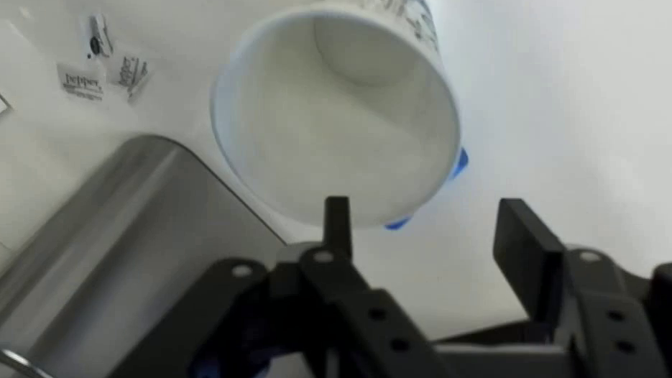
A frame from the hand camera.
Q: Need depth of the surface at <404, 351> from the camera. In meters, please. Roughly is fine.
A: ~0.09 m.
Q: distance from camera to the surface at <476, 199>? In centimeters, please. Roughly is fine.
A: ~32 cm.
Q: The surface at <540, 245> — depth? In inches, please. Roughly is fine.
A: ~5 in.
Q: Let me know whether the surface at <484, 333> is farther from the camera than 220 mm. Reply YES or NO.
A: YES.
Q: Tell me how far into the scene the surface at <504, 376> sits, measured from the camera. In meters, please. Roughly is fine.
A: ~0.09 m.
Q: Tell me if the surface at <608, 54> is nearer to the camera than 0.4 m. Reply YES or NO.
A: YES.
